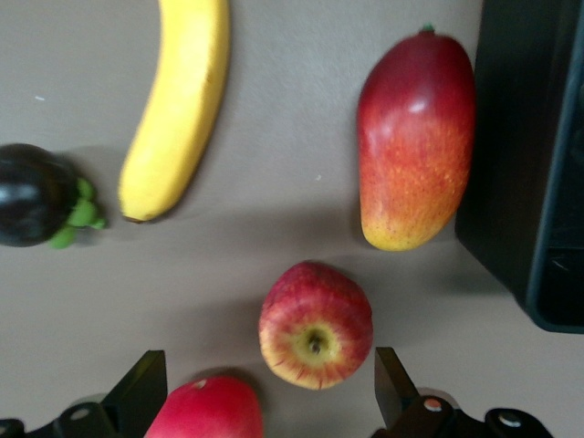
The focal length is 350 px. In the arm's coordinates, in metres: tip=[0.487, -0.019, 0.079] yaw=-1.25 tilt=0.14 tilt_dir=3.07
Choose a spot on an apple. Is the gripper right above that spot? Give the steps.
Apple: pixel (315, 318)
Spot straight below the gripper: (279, 320)
Gap right in the picture ~ 0.020 m
Gap up in the picture ~ 0.001 m
Picture right, in the arm's axes = (cos(yaw), sin(yaw)) = (cos(-1.25), sin(-1.25)) = (0.315, -0.949)
Picture up, in the arm's axes = (-sin(yaw), cos(yaw)) = (0.949, 0.315)
Move = gap right * picture right + gap up * picture up = 0.020 * (0.315, -0.949) + 0.001 * (0.949, 0.315) = (0.007, -0.019) m
New position = tip + move = (0.487, -0.019) + (0.007, -0.019) = (0.494, -0.038) m
Distance to move = sqrt(0.007**2 + (-0.019)**2) = 0.02025 m
Lined up (within 0.02 m)? 0.02025 >= 0.02, so no
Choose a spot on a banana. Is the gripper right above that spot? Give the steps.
Banana: pixel (175, 128)
Spot straight below the gripper: (279, 320)
Gap right in the picture ~ -0.057 m
Gap up in the picture ~ 0.107 m
Picture right, in the arm's axes = (cos(yaw), sin(yaw)) = (cos(-1.25), sin(-1.25)) = (0.315, -0.949)
Picture up, in the arm's axes = (-sin(yaw), cos(yaw)) = (0.949, 0.315)
Move = gap right * picture right + gap up * picture up = -0.057 * (0.315, -0.949) + 0.107 * (0.949, 0.315) = (0.084, 0.088) m
New position = tip + move = (0.487, -0.019) + (0.084, 0.088) = (0.571, 0.069) m
Distance to move = sqrt(0.084**2 + 0.088**2) = 0.122 m
Lined up (within 0.02 m)? 0.122 >= 0.02, so no
